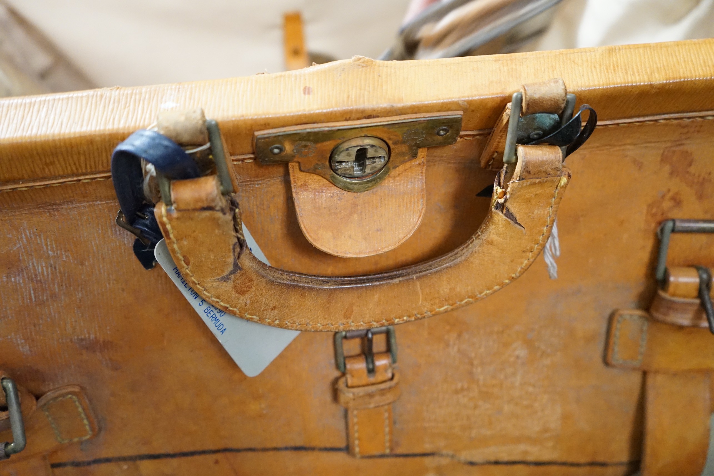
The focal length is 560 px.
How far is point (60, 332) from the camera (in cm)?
23.1
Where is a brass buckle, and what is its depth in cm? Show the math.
Position in the image: (366, 347)
Edge pixels: (335, 351), (396, 340)
Size in the image = sqrt((396 - 335)**2 + (351 - 340)**2) = 62 px
True size ~ 2.9 cm
Depth = focal length * true size / size in the image = 560 * 2.9 / 62 = 26.2 cm
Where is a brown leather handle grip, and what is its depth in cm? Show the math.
Position in the image: (370, 294)
Edge pixels: (184, 274), (547, 237)
Size in the image = sqrt((547 - 184)**2 + (274 - 237)**2) = 365 px
True size ~ 13.5 cm
Depth = focal length * true size / size in the image = 560 * 13.5 / 365 = 20.7 cm
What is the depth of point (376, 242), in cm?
21.2
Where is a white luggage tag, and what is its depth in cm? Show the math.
Position in the image: (229, 326)
Edge pixels: (159, 242), (272, 360)
Size in the image = sqrt((272 - 159)**2 + (360 - 242)**2) = 163 px
True size ~ 6.8 cm
Depth = focal length * true size / size in the image = 560 * 6.8 / 163 = 23.4 cm
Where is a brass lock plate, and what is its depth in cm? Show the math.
Position in the image: (354, 150)
Edge pixels: (255, 156), (460, 132)
Size in the image = sqrt((460 - 255)**2 + (156 - 132)**2) = 206 px
True size ~ 7.2 cm
Depth = focal length * true size / size in the image = 560 * 7.2 / 206 = 19.6 cm
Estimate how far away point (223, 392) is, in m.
0.256
